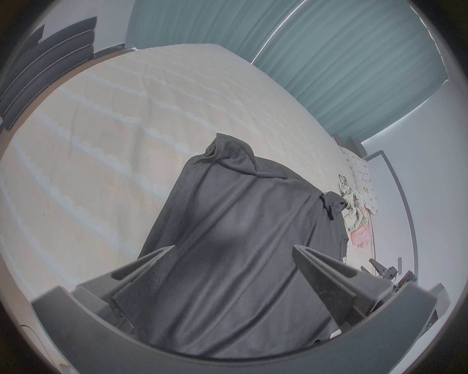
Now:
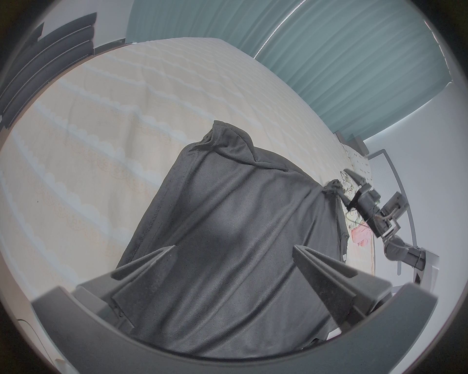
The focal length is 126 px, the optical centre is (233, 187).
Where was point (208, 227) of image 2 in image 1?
[213, 237]
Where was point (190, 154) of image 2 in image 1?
[194, 166]
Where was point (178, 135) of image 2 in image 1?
[181, 148]
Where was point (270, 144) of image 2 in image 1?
[270, 153]
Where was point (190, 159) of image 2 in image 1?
[195, 171]
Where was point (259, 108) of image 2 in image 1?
[259, 116]
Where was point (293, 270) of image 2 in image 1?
[294, 274]
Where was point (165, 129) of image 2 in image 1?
[169, 142]
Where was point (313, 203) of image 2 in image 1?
[313, 208]
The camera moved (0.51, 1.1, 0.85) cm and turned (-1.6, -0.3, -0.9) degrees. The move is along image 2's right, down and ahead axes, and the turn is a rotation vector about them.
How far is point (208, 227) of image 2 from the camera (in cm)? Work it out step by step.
Match in image 1: (213, 237)
Lens distortion: small
Corrected for the turn = (213, 237) rotated by (1.6, 0.3, 0.9) degrees = (213, 233)
Parallax in y = 233 - 227 = 6 px, too small to triangulate
Depth by eye ~ 15.0 cm
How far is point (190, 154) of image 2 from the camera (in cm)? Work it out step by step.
Match in image 1: (194, 166)
Lens distortion: small
Corrected for the turn = (194, 166) rotated by (1.6, 0.3, 0.9) degrees = (195, 162)
Parallax in y = 162 - 154 = 8 px, too small to triangulate
Depth by eye ~ 17.1 cm
